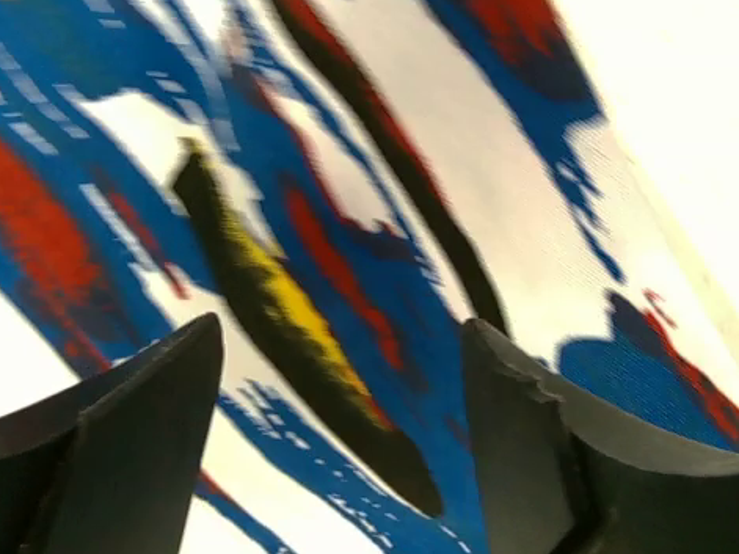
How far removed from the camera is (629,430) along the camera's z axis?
0.083m

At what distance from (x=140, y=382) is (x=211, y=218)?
0.330 feet

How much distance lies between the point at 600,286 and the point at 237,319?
11.6 centimetres

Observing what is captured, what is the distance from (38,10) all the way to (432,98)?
0.117 meters

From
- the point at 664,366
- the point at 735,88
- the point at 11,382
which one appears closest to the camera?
the point at 735,88

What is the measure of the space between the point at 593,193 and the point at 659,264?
2.9 cm

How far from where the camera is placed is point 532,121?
6.50 inches

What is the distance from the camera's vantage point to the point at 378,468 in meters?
0.224

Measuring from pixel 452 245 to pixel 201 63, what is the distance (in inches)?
3.53

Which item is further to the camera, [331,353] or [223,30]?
[331,353]

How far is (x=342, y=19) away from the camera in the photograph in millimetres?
161

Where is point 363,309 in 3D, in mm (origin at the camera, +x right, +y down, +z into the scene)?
(-2, 10, 198)

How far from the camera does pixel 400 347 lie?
0.202 m

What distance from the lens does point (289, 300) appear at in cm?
20.1

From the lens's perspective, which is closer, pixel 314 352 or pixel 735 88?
pixel 735 88

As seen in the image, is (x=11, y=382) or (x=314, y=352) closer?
(x=314, y=352)

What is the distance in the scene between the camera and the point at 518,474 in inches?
3.73

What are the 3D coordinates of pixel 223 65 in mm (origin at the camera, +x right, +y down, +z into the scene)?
(-41, -60, 173)

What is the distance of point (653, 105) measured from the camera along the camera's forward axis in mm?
159

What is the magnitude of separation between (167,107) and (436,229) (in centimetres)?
8.8

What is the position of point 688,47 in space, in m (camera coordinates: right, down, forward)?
(0.080, -0.058, 0.152)

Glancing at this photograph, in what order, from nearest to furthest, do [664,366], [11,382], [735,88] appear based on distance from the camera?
1. [735,88]
2. [664,366]
3. [11,382]

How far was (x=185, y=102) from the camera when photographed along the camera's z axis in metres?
0.179
